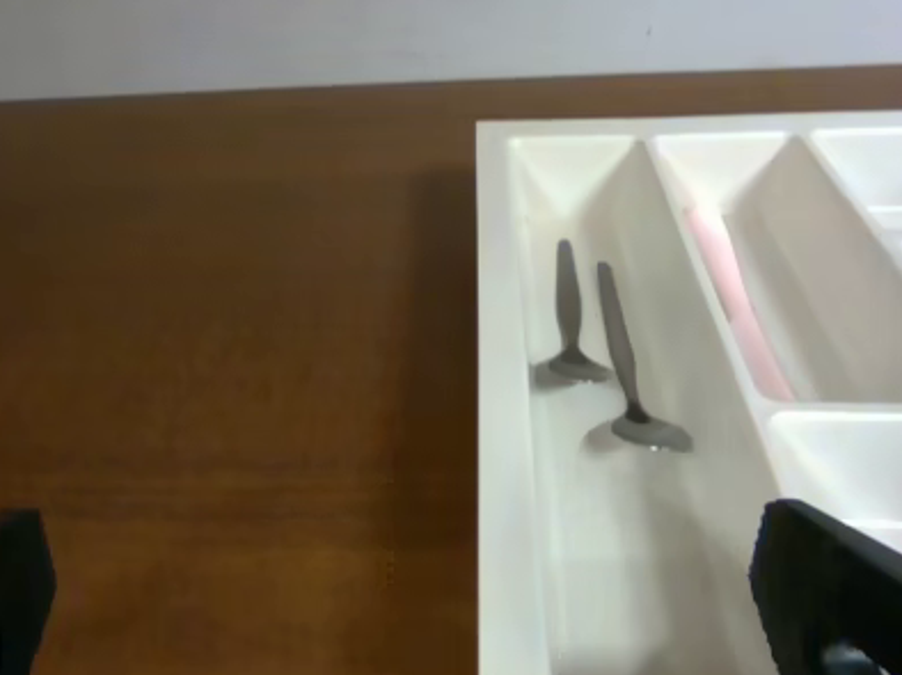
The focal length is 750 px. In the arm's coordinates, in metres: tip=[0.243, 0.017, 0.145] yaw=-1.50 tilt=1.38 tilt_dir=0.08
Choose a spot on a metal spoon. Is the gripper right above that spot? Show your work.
Metal spoon: at (637, 426)
Going straight down, the gripper lands: below the image
Offset right in the image ≈ 0.085 m
Offset up in the image ≈ 0.148 m
Image right, in the arm's axes = (cos(yaw), sin(yaw)) = (cos(-1.50), sin(-1.50)) = (0.071, -0.997)
Image up, in the arm's axes = (-sin(yaw), cos(yaw)) = (0.997, 0.071)
Move = offset right × image right + offset up × image up = 0.085 × (0.071, -0.997) + 0.148 × (0.997, 0.071) = (0.154, -0.074) m
Goal = tip + move = (0.243, 0.017) + (0.154, -0.074) = (0.397, -0.057) m
Distance to move = √(0.154² + (-0.074)²) = 0.171 m
Lined up (within 0.02 m)? 0.171 ≥ 0.02, so no
